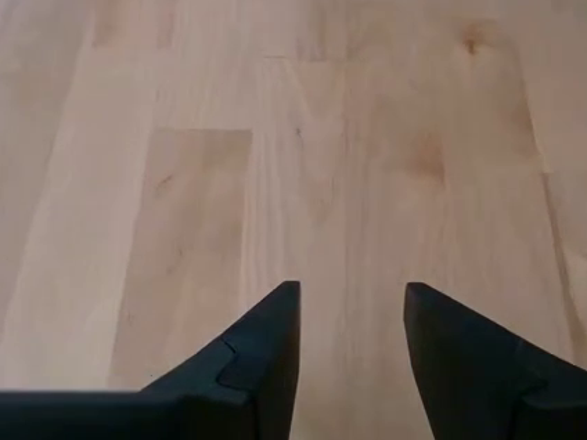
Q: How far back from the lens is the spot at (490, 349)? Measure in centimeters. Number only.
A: 6.9
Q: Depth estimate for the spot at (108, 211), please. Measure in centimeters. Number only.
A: 20.6
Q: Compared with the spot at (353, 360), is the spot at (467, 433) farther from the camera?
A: Nope.
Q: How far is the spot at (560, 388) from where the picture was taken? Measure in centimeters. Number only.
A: 5.7
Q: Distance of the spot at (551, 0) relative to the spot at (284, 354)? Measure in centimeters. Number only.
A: 27.5
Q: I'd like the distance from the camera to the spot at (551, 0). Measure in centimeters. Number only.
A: 25.4
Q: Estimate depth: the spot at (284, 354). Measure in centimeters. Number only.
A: 8.1
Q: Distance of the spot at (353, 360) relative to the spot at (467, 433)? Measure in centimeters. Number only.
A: 10.8
